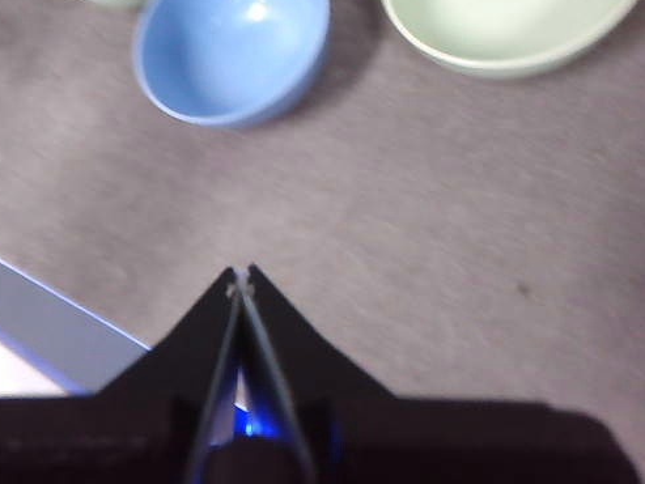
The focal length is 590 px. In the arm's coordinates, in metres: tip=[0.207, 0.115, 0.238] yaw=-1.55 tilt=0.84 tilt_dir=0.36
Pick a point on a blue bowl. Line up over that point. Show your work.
Blue bowl: pixel (233, 29)
Where the gripper would land: (380, 369)
Error right in the picture ≈ -0.087 m
Error up in the picture ≈ 0.243 m
Picture right, in the arm's axes = (cos(yaw), sin(yaw)) = (cos(-1.55), sin(-1.55)) = (0.021, -1.000)
Picture up, in the arm's axes = (-sin(yaw), cos(yaw)) = (1.000, 0.021)
Move = error right × picture right + error up × picture up = -0.087 × (0.021, -1.000) + 0.243 × (1.000, 0.021) = (0.241, 0.092) m
New position = tip + move = (0.207, 0.115) + (0.241, 0.092) = (0.448, 0.207) m
Distance to move = √(0.241² + 0.092²) = 0.258 m
Lined up before moving (within 0.02 m)? 0.258 ≥ 0.02, so no
